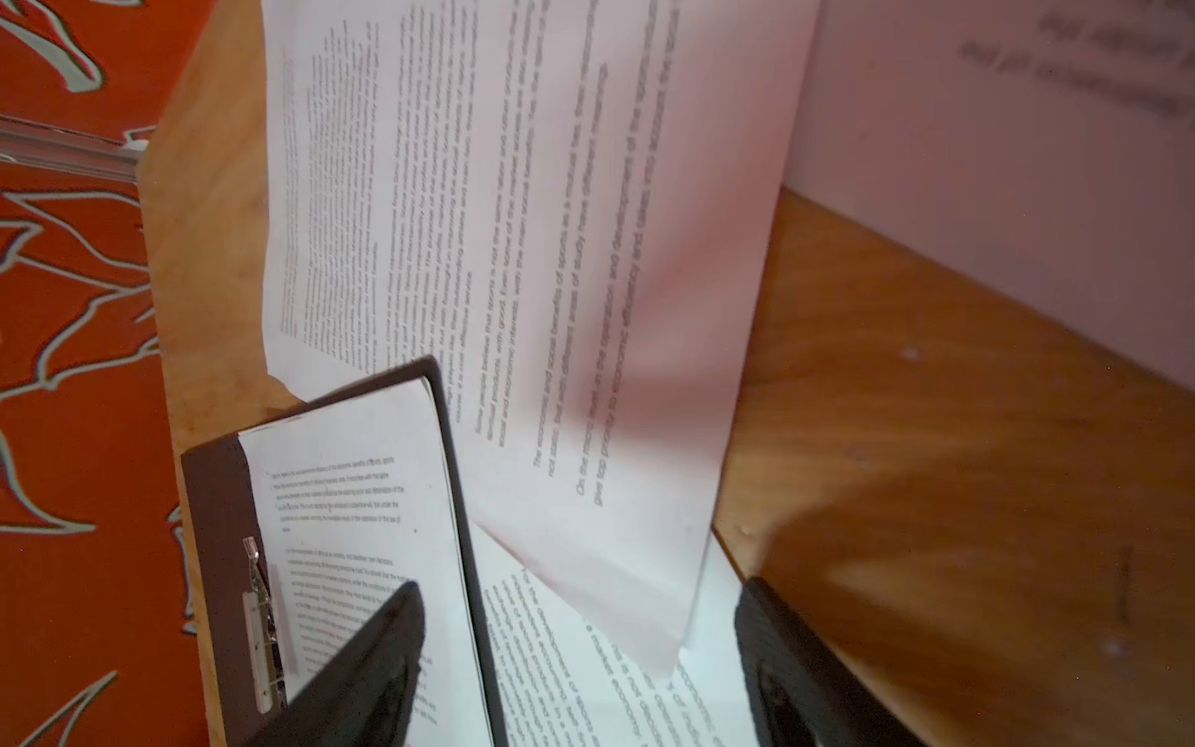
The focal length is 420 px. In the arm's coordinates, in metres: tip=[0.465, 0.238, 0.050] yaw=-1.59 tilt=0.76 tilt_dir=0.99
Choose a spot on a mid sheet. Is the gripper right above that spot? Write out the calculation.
Mid sheet: pixel (529, 159)
Going straight down, the gripper lands at: (645, 547)
Offset right in the picture ≈ -0.041 m
Offset up in the picture ≈ 0.106 m
Picture right, in the arm's axes = (cos(yaw), sin(yaw)) = (cos(-1.59), sin(-1.59)) = (-0.019, -1.000)
Picture up, in the arm's axes = (-sin(yaw), cos(yaw)) = (1.000, -0.019)
Move = offset right × picture right + offset up × picture up = -0.041 × (-0.019, -1.000) + 0.106 × (1.000, -0.019) = (0.107, 0.039) m
Goal = tip + move = (0.465, 0.238) + (0.107, 0.039) = (0.572, 0.277) m
Distance to move = √(0.107² + 0.039²) = 0.114 m
Lined up (within 0.02 m)? 0.114 ≥ 0.02, so no
